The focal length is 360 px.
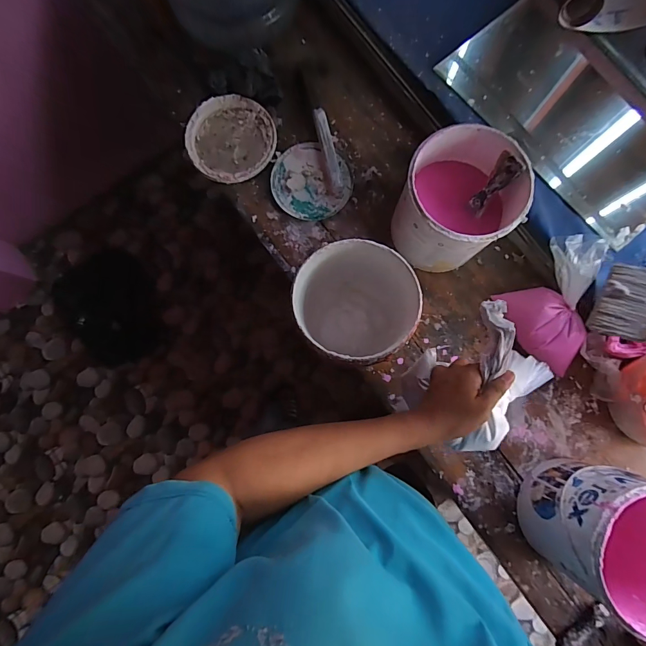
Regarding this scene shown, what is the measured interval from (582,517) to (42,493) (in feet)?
5.978

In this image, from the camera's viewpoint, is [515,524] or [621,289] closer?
[621,289]

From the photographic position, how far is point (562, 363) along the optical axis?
649mm

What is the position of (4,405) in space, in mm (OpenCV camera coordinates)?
(-1320, 340, 1502)

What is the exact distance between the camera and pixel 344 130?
745mm

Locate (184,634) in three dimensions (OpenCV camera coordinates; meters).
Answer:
(-0.076, 0.172, 0.200)

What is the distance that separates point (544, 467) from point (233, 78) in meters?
0.940

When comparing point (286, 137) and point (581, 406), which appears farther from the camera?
point (286, 137)

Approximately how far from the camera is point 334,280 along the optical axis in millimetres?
651

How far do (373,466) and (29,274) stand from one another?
1.643 metres

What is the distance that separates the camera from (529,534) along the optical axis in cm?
62.0

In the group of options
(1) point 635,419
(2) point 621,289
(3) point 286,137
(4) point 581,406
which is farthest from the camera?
(3) point 286,137

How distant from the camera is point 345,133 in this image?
0.745m

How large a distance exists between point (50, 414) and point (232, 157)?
1.390m

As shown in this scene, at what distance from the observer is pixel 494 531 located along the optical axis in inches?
25.20

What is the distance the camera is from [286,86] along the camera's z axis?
29.72 inches

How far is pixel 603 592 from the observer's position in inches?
17.55

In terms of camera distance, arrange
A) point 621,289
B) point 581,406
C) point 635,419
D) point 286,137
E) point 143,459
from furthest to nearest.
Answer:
point 143,459, point 286,137, point 581,406, point 635,419, point 621,289

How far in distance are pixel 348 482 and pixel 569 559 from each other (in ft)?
1.217

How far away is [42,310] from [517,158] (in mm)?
1717

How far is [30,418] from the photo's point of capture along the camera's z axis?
1.503 metres

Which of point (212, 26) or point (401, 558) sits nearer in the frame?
point (401, 558)

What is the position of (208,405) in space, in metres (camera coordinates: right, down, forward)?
(-0.448, 0.322, 1.422)
